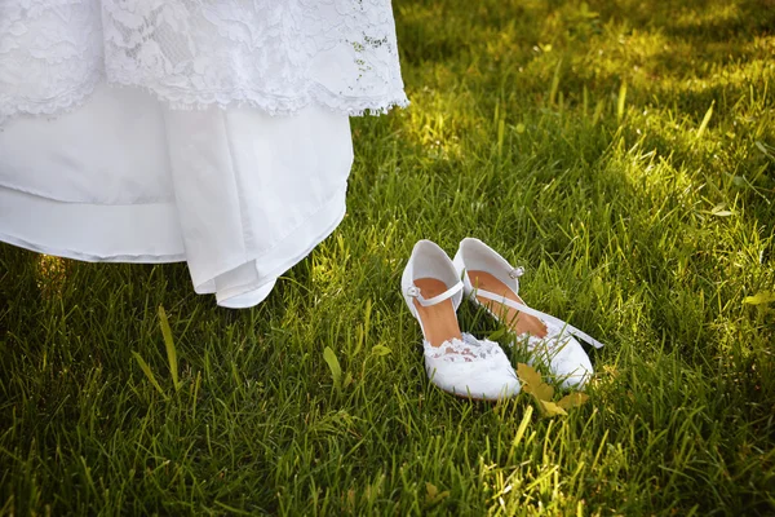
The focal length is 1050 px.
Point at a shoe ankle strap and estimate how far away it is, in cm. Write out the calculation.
Pixel: (539, 316)
Edges: (474, 290), (602, 344)
Span in the image = √((602 - 474)² + (344 - 290)²) = 139 px
Real span ≈ 14.4 cm
Depth = focal length × real span / span in the image = 1050 × 14.4 / 139 = 108.8 cm
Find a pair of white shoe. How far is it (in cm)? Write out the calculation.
Pixel: (504, 303)
Edges: (406, 266), (579, 388)
Span in the image = √((579 - 406)² + (388 - 266)²) = 212 px
Real span ≈ 21.6 cm
Depth = focal length × real span / span in the image = 1050 × 21.6 / 212 = 107.0 cm
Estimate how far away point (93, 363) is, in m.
1.011
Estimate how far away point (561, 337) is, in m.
1.047
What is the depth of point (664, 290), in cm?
111.1
